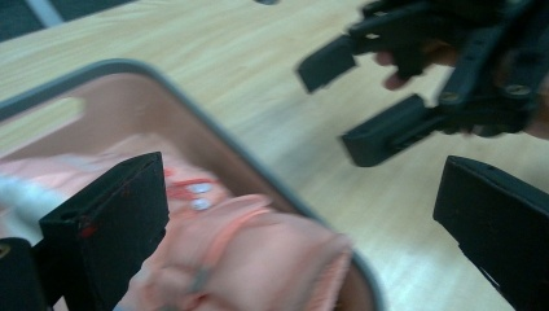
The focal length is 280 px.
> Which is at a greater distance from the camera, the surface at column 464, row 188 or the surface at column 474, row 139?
the surface at column 474, row 139
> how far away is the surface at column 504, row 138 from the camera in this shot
approximately 37.3 centimetres
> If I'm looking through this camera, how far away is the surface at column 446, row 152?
approximately 34.3 centimetres
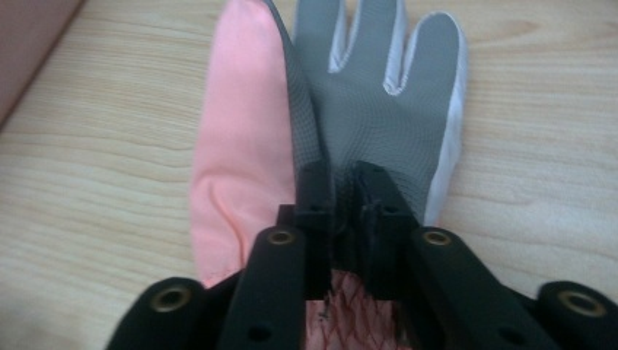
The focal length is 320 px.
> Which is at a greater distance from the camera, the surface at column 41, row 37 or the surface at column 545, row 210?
the surface at column 41, row 37
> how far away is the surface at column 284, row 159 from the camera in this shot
approximately 12.8 centimetres
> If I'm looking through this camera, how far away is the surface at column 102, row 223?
approximately 16.2 centimetres
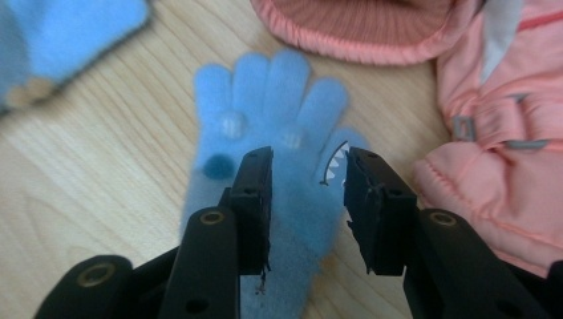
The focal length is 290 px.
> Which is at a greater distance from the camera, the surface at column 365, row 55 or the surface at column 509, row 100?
the surface at column 365, row 55
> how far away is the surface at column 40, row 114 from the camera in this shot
approximately 13.9 centimetres
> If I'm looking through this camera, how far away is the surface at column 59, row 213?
approximately 13.1 centimetres
